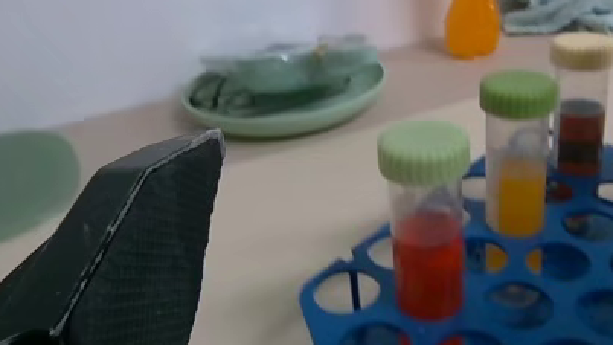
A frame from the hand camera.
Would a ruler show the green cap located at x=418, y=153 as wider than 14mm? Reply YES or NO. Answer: YES.
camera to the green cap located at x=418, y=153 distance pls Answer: 21.1cm.
